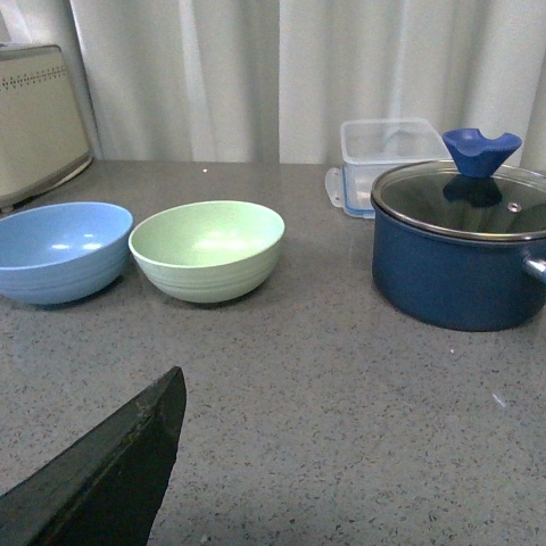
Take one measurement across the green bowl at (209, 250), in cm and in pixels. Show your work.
True size ≈ 12.3 cm
Edges: (132, 252), (279, 252)
Apparent size = 279 − 132 = 147 px
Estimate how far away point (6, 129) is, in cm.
55.5
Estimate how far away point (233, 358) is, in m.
0.34
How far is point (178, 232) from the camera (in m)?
0.44
